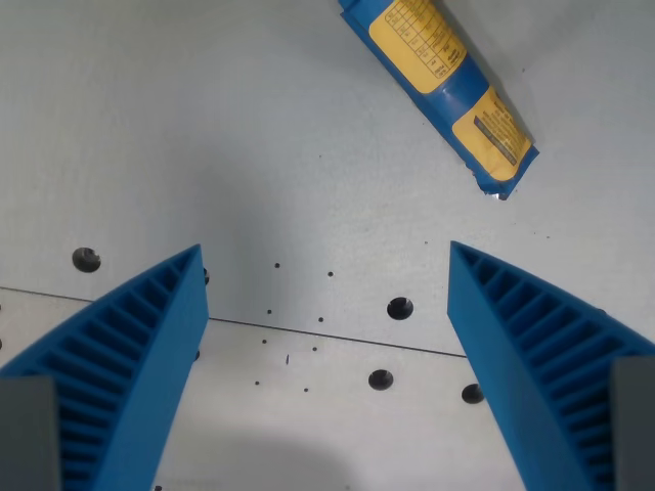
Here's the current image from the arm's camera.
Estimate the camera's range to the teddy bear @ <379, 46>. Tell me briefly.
I don't see any teddy bear in this image.
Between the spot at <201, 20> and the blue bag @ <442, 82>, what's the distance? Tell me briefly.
The blue bag @ <442, 82> lies at a distance from the spot at <201, 20> of about 13.7 centimetres.
